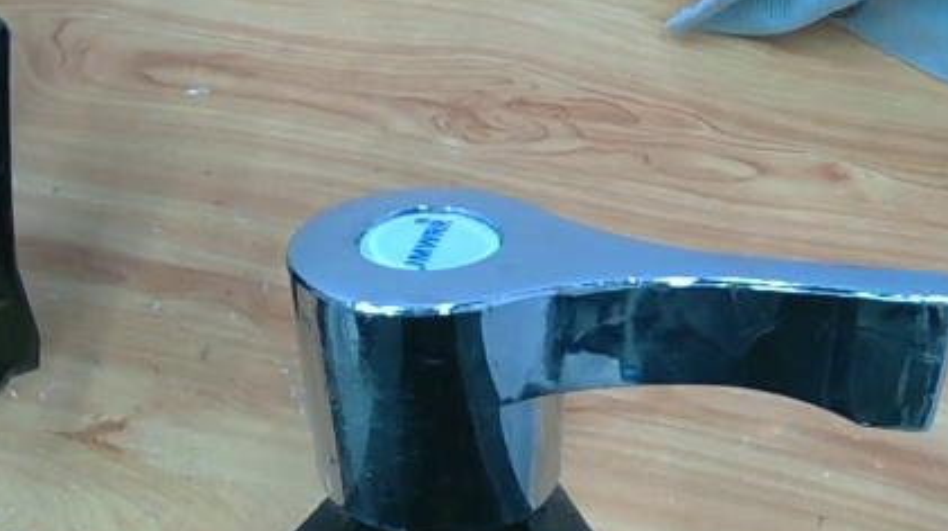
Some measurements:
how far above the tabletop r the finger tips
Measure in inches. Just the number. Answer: 7.0
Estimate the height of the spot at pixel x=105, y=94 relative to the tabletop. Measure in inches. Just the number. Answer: 0.0
